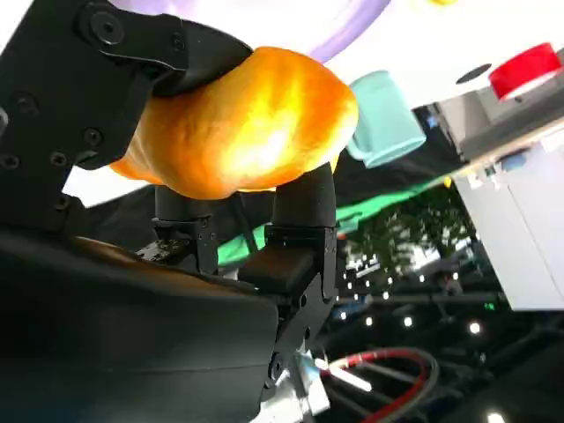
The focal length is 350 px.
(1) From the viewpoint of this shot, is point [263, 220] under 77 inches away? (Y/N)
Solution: Y
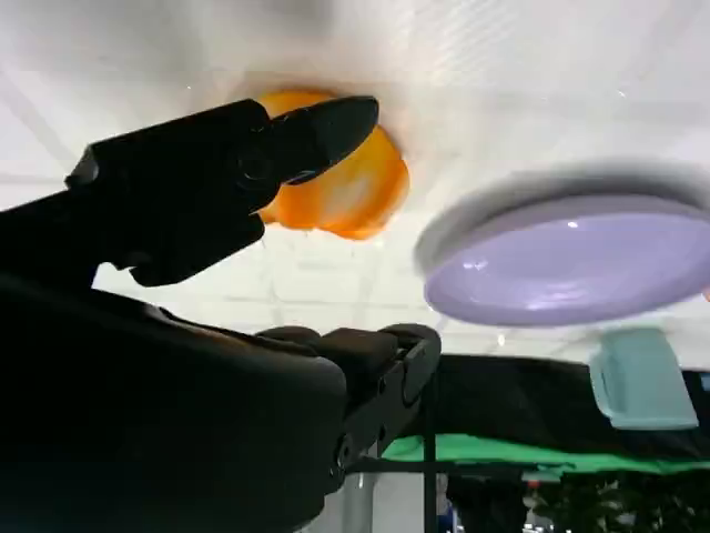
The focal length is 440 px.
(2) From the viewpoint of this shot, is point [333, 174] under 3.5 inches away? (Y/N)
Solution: N
